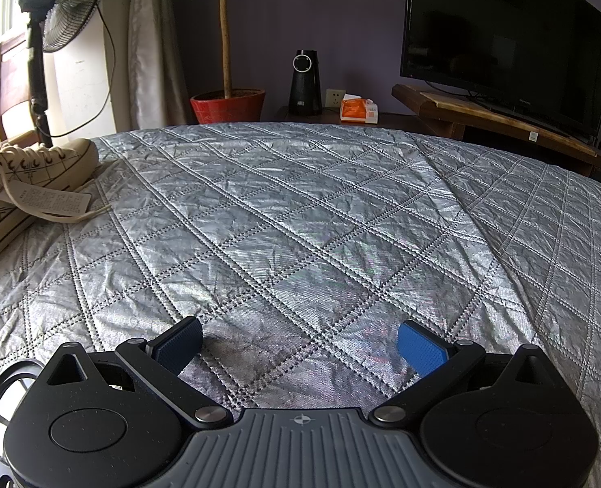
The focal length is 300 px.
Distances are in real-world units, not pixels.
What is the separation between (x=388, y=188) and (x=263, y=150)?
0.167m

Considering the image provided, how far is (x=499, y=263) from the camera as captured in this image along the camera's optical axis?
20.1cm

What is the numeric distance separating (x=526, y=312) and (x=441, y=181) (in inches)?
7.50

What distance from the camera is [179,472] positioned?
0.040m

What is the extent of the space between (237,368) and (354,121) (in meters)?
1.019

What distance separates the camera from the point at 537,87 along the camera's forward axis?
2.681 ft

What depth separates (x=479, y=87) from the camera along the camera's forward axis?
2.885 feet

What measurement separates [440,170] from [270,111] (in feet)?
3.312

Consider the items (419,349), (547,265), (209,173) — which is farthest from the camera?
(209,173)

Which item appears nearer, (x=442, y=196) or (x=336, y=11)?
(x=442, y=196)

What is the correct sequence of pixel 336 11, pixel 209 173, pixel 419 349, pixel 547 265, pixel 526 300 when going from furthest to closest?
pixel 336 11
pixel 209 173
pixel 547 265
pixel 526 300
pixel 419 349

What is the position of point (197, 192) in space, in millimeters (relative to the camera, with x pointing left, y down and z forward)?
(100, -50, 282)

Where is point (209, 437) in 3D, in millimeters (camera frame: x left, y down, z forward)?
(20, 41, 53)

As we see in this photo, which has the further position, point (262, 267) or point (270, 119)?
point (270, 119)

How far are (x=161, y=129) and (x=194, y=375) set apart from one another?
48.4 cm

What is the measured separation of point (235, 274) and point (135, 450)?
151 mm

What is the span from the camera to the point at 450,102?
85.2 cm

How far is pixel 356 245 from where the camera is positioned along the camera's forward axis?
21.9 centimetres

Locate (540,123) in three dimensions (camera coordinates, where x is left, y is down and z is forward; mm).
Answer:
(-966, -501, 872)

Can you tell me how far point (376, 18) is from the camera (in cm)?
100.7

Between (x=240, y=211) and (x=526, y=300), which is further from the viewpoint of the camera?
(x=240, y=211)

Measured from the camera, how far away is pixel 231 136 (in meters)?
0.426

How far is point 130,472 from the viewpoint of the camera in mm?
37
